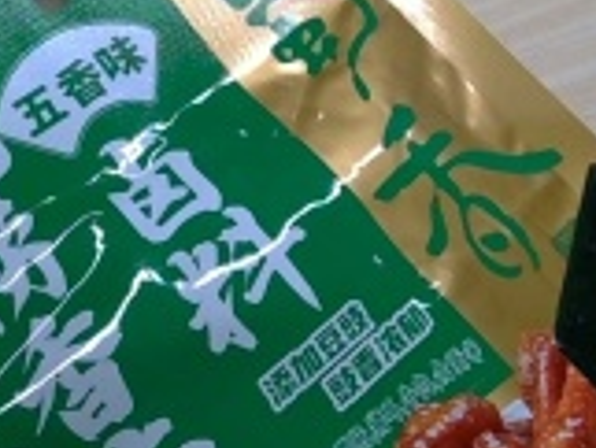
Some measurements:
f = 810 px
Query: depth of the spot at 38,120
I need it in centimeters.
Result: roughly 15.8 cm
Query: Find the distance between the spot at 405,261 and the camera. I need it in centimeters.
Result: roughly 16.9 cm
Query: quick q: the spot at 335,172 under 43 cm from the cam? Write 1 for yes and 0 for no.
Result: 1
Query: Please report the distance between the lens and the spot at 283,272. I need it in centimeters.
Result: roughly 15.9 cm
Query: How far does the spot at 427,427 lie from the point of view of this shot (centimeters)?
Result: roughly 15.7 cm
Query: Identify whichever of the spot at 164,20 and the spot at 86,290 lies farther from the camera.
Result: the spot at 164,20
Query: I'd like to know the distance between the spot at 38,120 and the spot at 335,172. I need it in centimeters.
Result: roughly 6.2 cm
